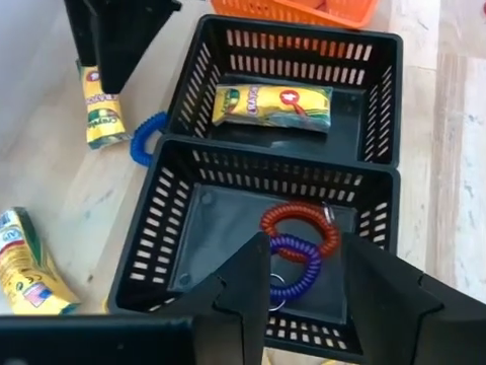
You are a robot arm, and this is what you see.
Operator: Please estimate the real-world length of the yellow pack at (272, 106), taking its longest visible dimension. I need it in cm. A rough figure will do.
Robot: 9 centimetres
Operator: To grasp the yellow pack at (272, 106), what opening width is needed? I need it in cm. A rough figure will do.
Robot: 3 centimetres
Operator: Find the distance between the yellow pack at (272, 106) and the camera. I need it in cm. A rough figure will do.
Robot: 26 centimetres
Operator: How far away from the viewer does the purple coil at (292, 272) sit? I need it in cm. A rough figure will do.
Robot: 23 centimetres
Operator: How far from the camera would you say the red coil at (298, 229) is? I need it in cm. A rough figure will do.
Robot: 24 centimetres
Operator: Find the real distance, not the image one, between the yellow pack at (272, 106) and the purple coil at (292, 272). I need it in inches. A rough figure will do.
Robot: 5 inches
